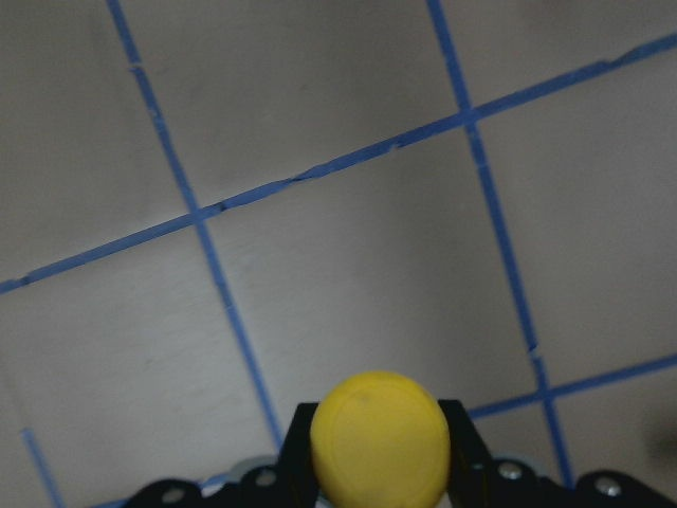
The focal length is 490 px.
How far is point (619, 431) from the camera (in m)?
0.42
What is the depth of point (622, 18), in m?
0.36
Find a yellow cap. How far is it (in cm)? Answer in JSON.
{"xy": [379, 431], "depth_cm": 13.2}
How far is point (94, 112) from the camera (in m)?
0.42
